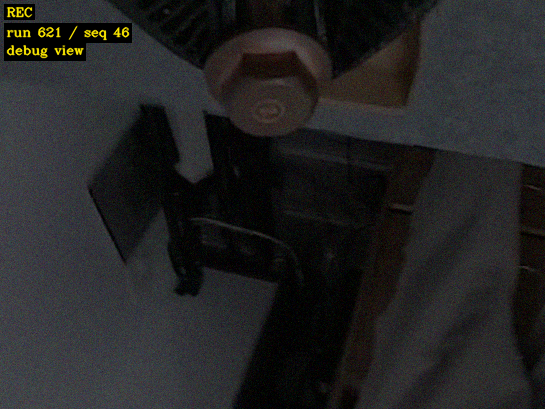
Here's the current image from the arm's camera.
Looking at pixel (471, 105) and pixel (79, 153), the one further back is pixel (79, 153).
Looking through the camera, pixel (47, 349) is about 113.9 cm away.
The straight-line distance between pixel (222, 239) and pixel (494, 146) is 108.1 cm.
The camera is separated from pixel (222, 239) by 158.2 cm.
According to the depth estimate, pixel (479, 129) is 54.3 cm from the camera.
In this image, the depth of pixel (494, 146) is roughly 55.4 cm.
